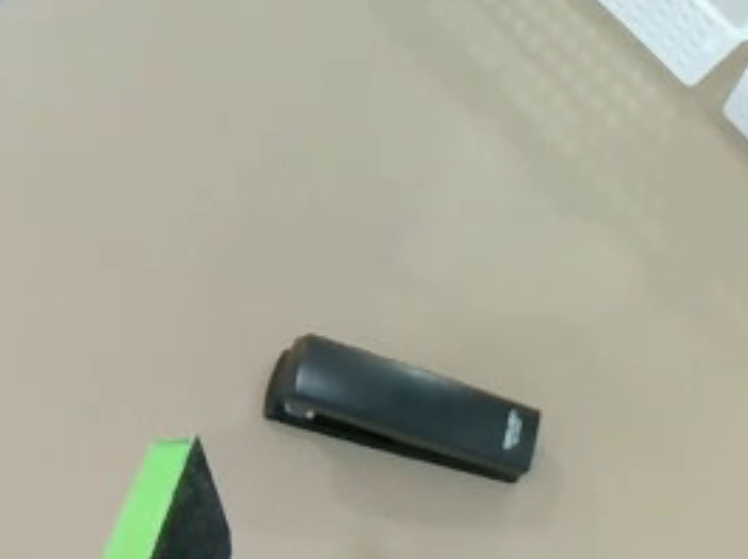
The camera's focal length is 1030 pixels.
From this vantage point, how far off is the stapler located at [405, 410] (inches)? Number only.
16.3
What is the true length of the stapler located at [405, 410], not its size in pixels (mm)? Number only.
117
